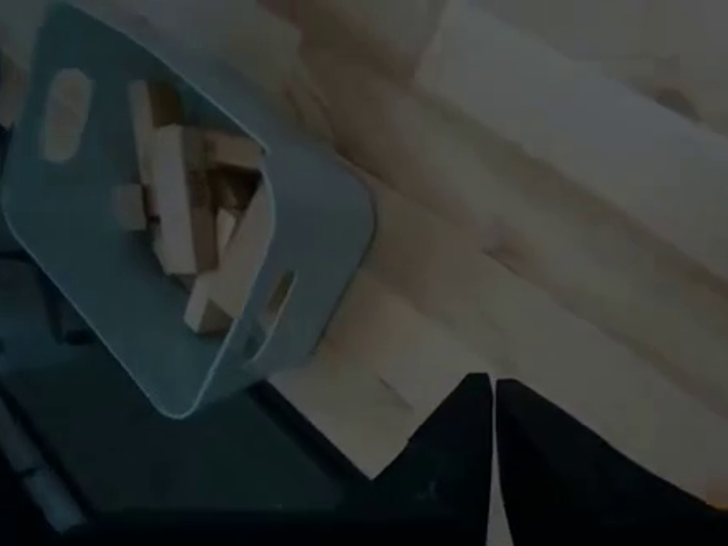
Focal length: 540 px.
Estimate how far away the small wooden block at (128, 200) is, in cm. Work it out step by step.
True span: about 2.6 cm
Edge pixels: (126, 184), (132, 230)
Apparent span = sqrt((132 - 126)^2 + (230 - 184)^2) = 46 px
Distance from the camera = focal length * true span / apparent span = 540 * 2.6 / 46 = 30.5 cm
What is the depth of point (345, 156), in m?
0.292
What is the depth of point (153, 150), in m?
0.280
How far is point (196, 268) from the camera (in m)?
0.278
